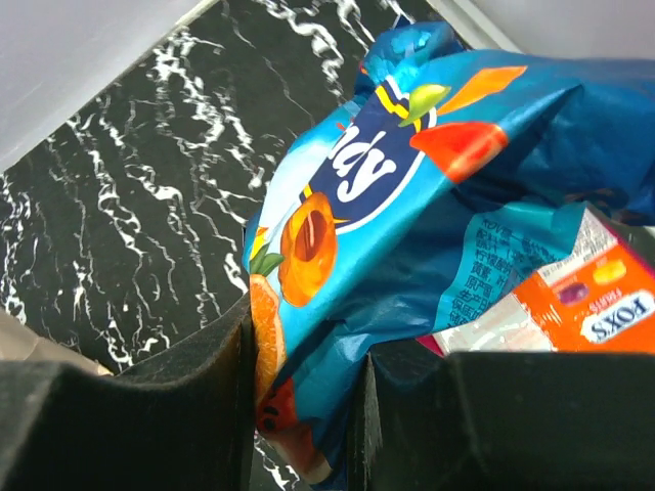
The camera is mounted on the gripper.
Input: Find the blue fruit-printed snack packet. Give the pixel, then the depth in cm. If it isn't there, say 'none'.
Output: 409,205, 8.1cm
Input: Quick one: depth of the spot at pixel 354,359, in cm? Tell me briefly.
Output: Looking through the camera, the spot at pixel 354,359 is about 7.9cm away.
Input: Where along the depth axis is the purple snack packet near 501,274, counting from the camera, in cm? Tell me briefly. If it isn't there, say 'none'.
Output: none
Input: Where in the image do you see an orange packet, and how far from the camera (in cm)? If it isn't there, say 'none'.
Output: 604,307, 23.9cm
